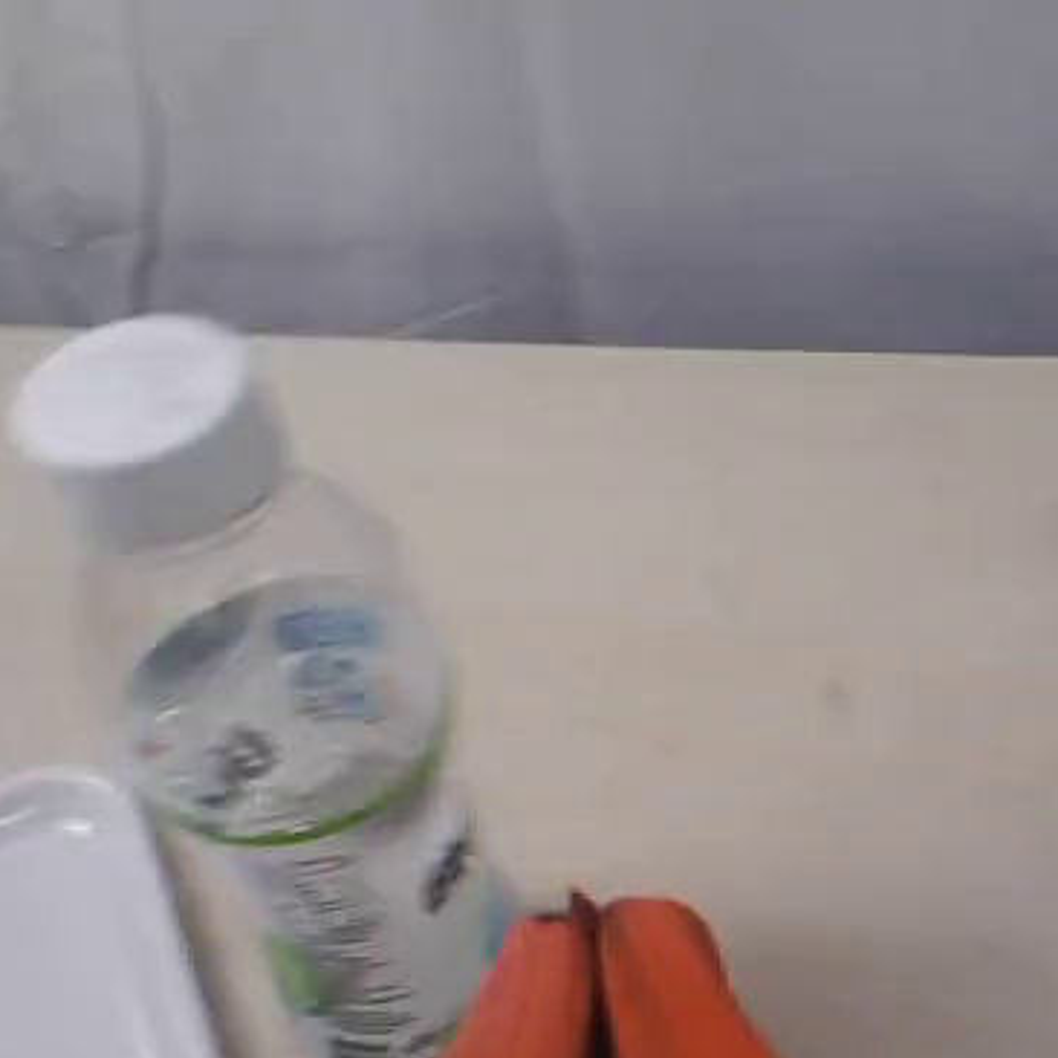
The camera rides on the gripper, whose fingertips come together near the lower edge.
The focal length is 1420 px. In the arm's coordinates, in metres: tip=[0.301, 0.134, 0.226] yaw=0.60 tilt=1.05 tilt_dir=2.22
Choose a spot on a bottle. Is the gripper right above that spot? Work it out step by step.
Bottle: at (264, 651)
Going straight down, the gripper lands: below the picture
Error right in the picture ≈ -0.066 m
Error up in the picture ≈ 0.111 m
Picture right, in the arm's axes = (cos(yaw), sin(yaw)) = (cos(0.60), sin(0.60)) = (0.825, 0.565)
Picture up, in the arm's axes = (-sin(yaw), cos(yaw)) = (-0.565, 0.825)
Move = error right · picture right + error up · picture up = -0.066 · (0.825, 0.565) + 0.111 · (-0.565, 0.825) = (-0.117, 0.054) m
Target = tip + move = (0.301, 0.134) + (-0.117, 0.054) = (0.184, 0.188) m
Distance to move = √((-0.117)² + 0.054²) = 0.129 m
Lined up (within 0.02 m)? 0.129 ≥ 0.02, so no
